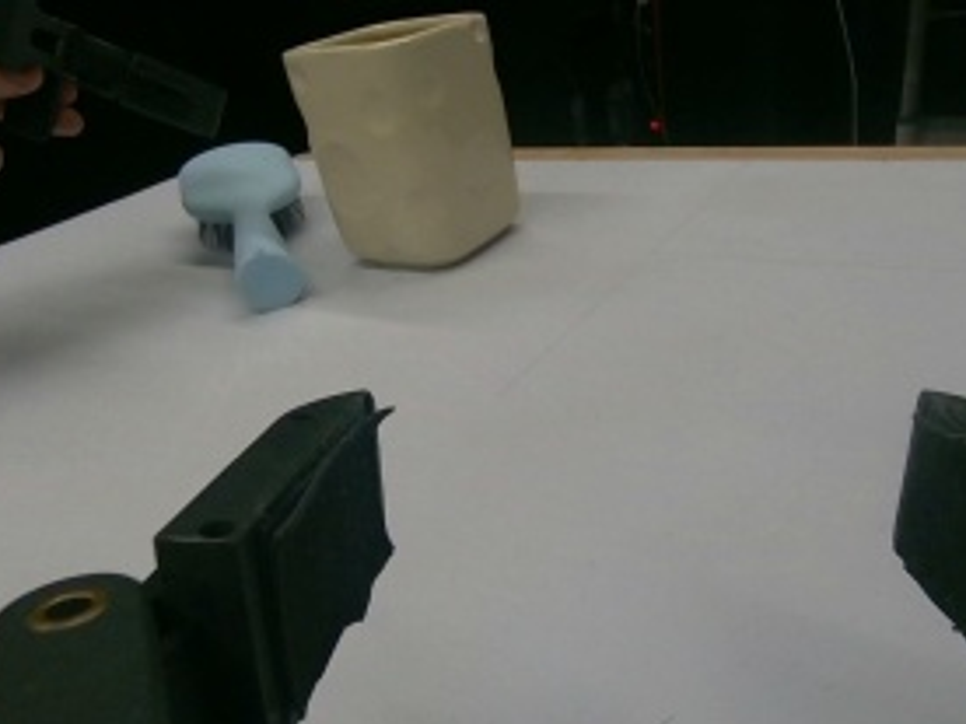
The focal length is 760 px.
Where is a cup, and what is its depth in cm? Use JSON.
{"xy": [393, 82], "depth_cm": 33.3}
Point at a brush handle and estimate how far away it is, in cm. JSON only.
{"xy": [267, 271], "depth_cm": 36.6}
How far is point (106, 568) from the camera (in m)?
0.224
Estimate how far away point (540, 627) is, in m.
0.183
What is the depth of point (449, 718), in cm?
16.5
